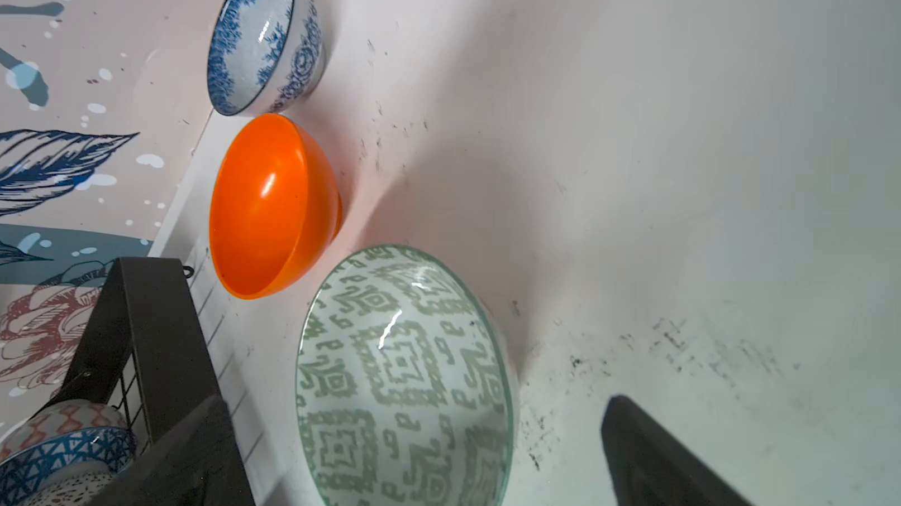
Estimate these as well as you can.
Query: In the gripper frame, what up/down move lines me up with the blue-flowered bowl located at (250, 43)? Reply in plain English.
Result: In the gripper frame, the vertical correction needed to align with the blue-flowered bowl located at (250, 43) is 5.6 centimeters up.
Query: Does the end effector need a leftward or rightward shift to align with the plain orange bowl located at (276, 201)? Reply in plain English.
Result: Compared with the jaws, the plain orange bowl located at (276, 201) is off to the left.
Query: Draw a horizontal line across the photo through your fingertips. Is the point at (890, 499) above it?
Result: No.
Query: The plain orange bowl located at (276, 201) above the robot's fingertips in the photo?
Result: Yes.
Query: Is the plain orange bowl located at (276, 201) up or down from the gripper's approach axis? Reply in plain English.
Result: To aim directly at the plain orange bowl located at (276, 201), the end effector must shift, in its own frame, down.
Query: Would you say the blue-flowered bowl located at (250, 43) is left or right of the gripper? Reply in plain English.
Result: The side of the gripper that the blue-flowered bowl located at (250, 43) is on is the left.
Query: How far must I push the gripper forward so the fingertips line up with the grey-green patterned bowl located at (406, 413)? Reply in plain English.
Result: Looking down the gripper's axis, the fingertips are behind the grey-green patterned bowl located at (406, 413) by 7.3 centimeters.
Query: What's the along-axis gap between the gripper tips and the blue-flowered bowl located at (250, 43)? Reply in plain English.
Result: Along where the gripper points, the separation between its tips and the blue-flowered bowl located at (250, 43) is 29.2 centimeters.
